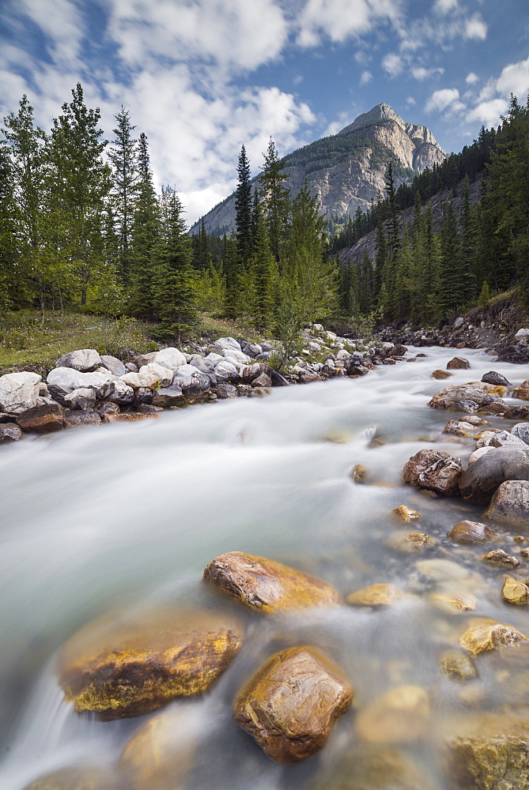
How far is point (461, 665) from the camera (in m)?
2.76
